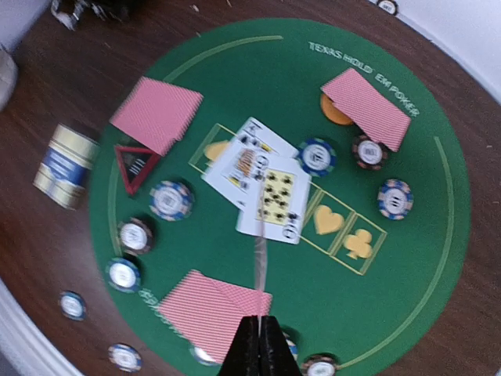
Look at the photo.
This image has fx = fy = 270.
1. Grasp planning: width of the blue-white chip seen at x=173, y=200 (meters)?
About 0.045 m across.
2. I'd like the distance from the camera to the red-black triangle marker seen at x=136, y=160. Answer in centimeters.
That's 28.0 cm.
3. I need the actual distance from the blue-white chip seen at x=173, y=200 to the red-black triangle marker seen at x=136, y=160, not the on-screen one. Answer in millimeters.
That's roughly 65 mm.
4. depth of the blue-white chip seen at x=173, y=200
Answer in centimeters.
The camera is 27.0 cm from the blue-white chip seen at x=173, y=200.
